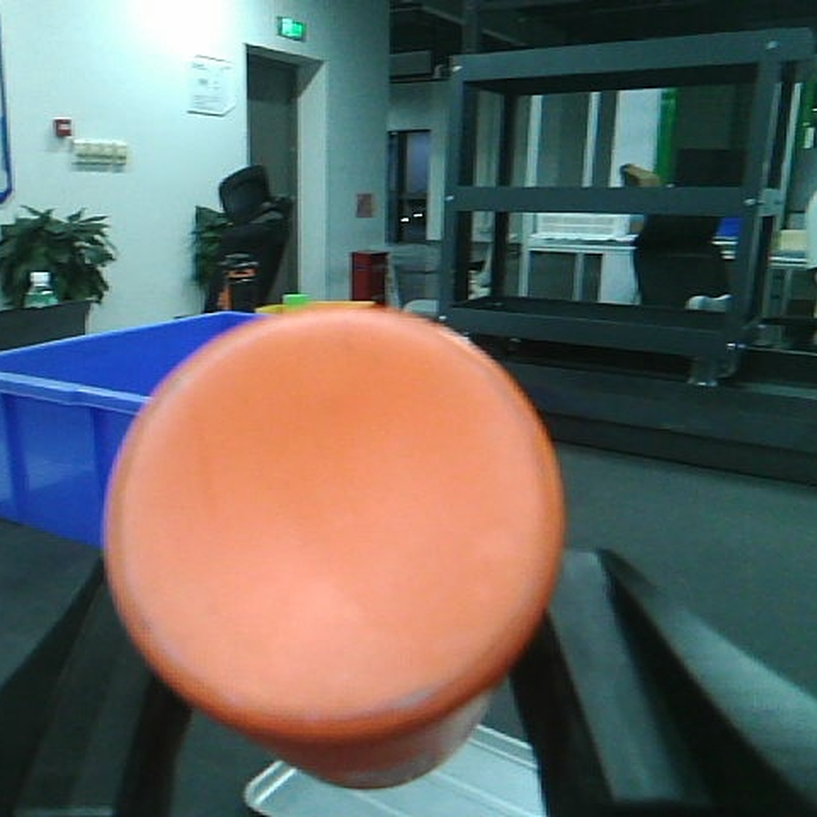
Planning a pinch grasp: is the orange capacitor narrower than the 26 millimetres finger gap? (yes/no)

no

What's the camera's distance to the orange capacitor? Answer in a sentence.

Looking through the camera, the orange capacitor is about 87 millimetres away.

